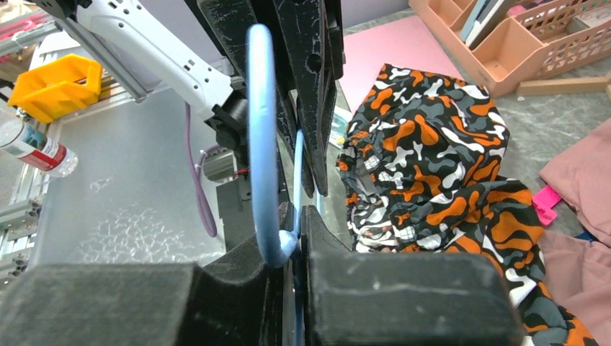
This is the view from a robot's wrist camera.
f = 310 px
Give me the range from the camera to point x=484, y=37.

~55.4 cm

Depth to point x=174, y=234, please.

~53.8 cm

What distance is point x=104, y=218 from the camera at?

~58.6 cm

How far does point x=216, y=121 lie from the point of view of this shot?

~45.7 cm

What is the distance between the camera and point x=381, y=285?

~3.2 cm

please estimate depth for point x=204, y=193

~56.7 cm

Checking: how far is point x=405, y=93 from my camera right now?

~57.1 cm

